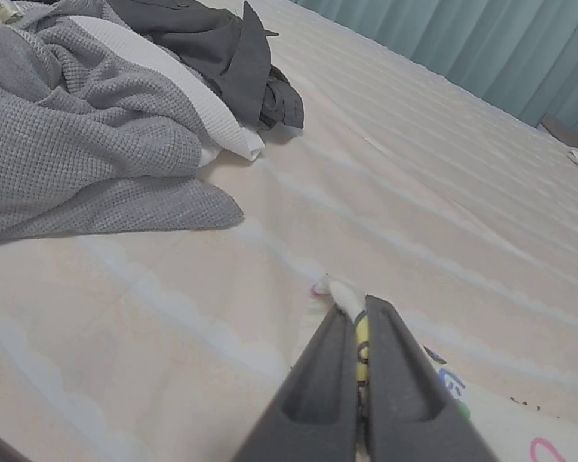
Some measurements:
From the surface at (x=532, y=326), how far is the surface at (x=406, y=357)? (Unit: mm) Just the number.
265
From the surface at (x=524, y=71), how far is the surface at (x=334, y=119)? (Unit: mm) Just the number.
1190
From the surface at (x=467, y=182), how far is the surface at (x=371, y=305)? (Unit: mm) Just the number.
386
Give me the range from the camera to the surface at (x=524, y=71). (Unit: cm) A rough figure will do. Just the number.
94
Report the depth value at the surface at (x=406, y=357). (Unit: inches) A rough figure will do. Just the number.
3
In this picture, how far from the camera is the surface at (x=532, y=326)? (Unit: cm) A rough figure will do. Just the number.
24
